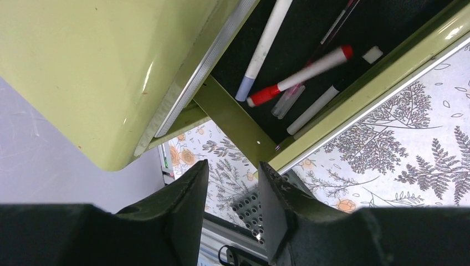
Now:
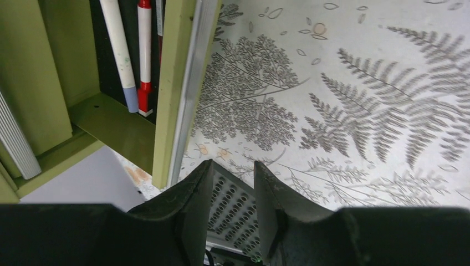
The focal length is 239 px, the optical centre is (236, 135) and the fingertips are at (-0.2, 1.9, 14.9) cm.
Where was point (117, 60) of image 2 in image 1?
[257, 51]
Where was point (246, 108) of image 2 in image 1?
[358, 132]
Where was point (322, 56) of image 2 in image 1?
[465, 113]
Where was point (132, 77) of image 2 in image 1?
[257, 71]
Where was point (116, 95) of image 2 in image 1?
[224, 79]
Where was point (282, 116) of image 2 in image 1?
[393, 149]
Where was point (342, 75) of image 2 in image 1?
out of view
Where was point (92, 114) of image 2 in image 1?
[202, 91]
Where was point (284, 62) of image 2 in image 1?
[424, 106]
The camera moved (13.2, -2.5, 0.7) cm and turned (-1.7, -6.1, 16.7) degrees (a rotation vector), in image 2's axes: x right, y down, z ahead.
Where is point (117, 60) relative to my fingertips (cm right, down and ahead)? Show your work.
Match in image 1: (257, 51)
Lens distortion: small
Corrected for the turn = (257, 51) rotated by (1.7, 6.1, -16.7) degrees = (256, 36)
Disparity in x = 256 - 117 = 139 px
Pixels from centre = 256 - 236 = 20 px
Depth = (focal length * move right - pixels from centre * move ahead) / disparity = (239 * 13.2 - 20 * 0.7) / 139 = (3154.8 - 14) / 139 = 3140.8 / 139 = 22.6 cm
Right of the camera = (x - centre x) * depth / focal length = (117 - 236) * 22.6 / 239 = -11.3 cm
Down from the camera = (y - centre y) * depth / focal length = (60 - 135) * 22.6 / 239 = -7.1 cm
From the fingertips = (right, down, depth) - fingertips = (-11.3, -7.1, 22.6) - (-0.2, 1.9, 14.9) = (-11.1, -9.0, 7.7) cm
Would closing now pinch that exact spot? no
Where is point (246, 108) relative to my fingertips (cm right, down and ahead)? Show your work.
Match in image 1: (358, 132)
Lens distortion: small
Corrected for the turn = (358, 132) rotated by (1.7, 6.1, -16.7) degrees = (385, 83)
Disparity in x = 385 - 246 = 139 px
Pixels from centre = 385 - 236 = 149 px
Depth = (focal length * move right - pixels from centre * move ahead) / disparity = (239 * 13.2 - 149 * 0.7) / 139 = (3154.8 - 104.3) / 139 = 3050.5 / 139 = 21.9 cm
Right of the camera = (x - centre x) * depth / focal length = (246 - 236) * 21.9 / 239 = 0.9 cm
Down from the camera = (y - centre y) * depth / focal length = (108 - 135) * 21.9 / 239 = -2.5 cm
From the fingertips = (right, down, depth) - fingertips = (0.9, -2.5, 21.9) - (-0.2, 1.9, 14.9) = (1.1, -4.4, 7.0) cm
Would closing now pinch that exact spot? no
